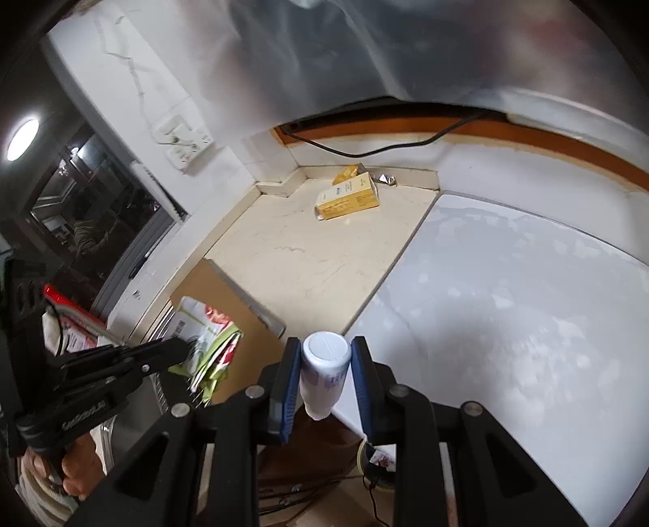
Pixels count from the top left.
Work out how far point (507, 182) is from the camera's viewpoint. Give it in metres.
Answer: 0.279 m
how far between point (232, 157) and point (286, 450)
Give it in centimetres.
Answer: 77.8 cm
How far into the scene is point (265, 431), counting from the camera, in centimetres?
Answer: 6.6 cm
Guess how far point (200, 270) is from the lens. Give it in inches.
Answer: 24.7 in
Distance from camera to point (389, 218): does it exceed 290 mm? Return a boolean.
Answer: True
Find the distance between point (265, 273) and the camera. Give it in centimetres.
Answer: 48.4 cm
